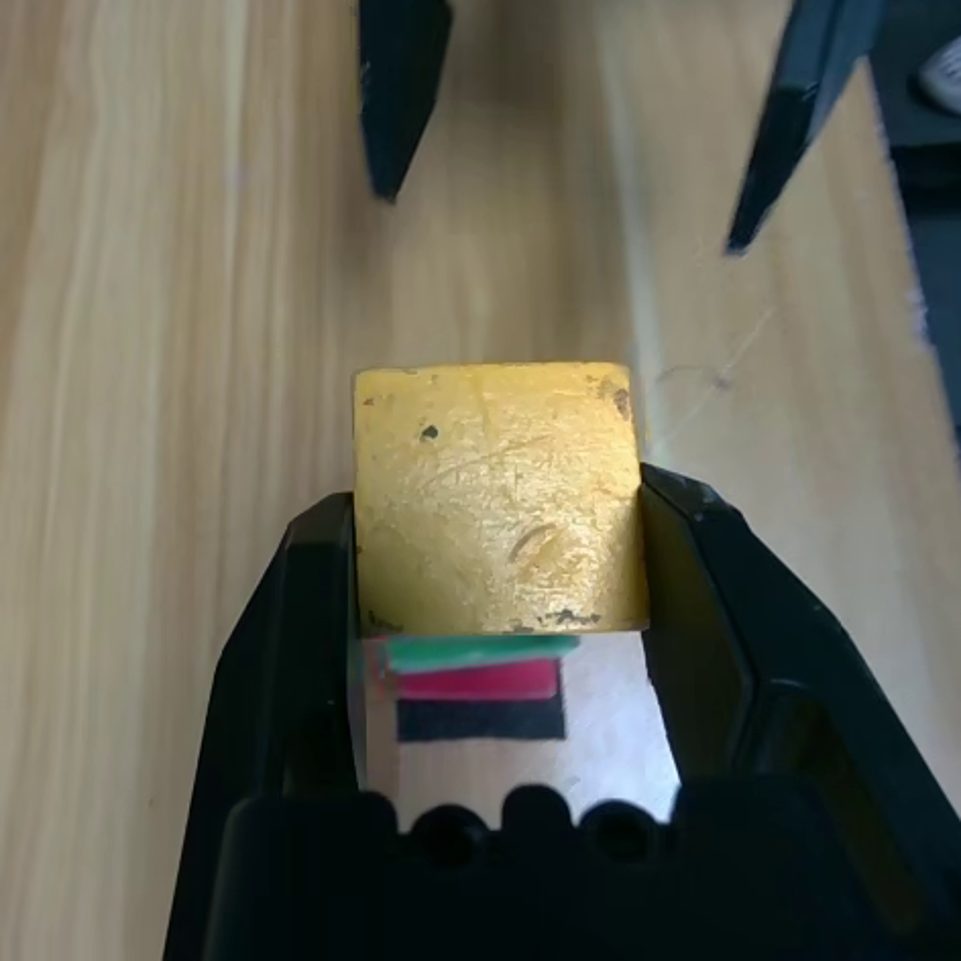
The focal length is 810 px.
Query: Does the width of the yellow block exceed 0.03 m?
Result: Yes.
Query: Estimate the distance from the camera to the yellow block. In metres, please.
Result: 0.115 m.
